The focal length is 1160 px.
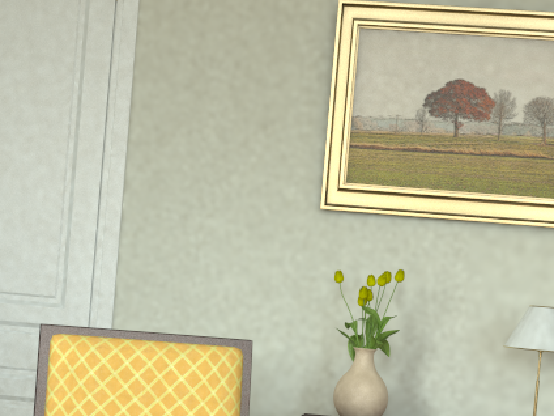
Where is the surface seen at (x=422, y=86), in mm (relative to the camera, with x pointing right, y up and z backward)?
(604, 498, -4946)

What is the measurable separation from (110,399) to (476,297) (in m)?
1.99

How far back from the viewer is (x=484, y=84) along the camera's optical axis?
4.93 meters

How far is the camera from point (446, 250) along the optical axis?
491 cm

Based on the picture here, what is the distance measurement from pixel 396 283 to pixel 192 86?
120 cm

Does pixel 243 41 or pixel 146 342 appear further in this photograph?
pixel 243 41

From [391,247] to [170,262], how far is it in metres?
0.94

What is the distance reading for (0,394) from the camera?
4955 mm

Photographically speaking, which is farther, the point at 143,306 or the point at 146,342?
the point at 143,306

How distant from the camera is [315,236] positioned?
4941 millimetres

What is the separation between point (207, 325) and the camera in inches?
194

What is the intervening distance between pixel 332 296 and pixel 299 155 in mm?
614

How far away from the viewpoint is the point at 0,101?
506 centimetres

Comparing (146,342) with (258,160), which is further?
(258,160)

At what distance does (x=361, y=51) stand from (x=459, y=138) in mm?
546

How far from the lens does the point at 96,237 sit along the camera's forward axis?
16.4 feet

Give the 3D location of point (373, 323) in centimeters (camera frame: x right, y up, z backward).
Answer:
(37, -44, -445)

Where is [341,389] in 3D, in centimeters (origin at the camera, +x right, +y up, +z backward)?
(25, -69, -441)

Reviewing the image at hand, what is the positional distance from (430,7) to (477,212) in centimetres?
87

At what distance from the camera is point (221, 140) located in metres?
4.99

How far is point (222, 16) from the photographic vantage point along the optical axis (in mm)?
5035
